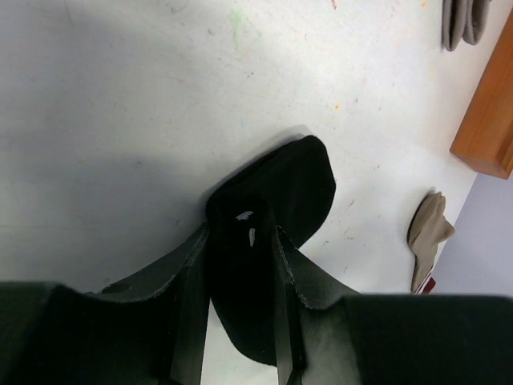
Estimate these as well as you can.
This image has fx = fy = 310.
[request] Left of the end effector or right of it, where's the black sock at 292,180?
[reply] right
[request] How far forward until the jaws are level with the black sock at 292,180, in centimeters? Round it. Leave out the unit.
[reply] 3
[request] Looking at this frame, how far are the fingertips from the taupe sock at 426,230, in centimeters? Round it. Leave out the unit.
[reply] 37
